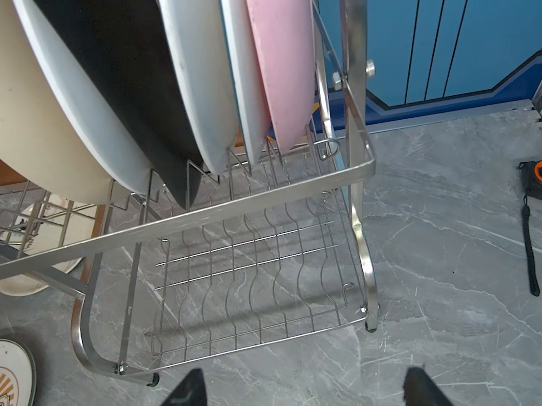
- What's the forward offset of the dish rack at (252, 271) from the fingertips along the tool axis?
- around 33.7 cm
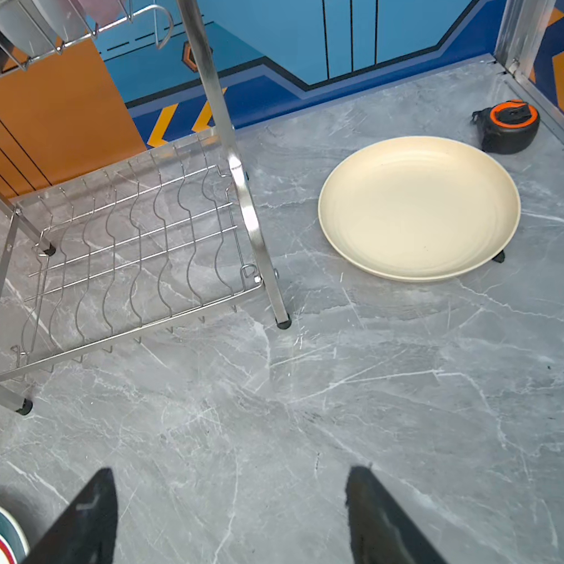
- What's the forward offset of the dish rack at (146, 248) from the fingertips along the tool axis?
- around 41.7 cm
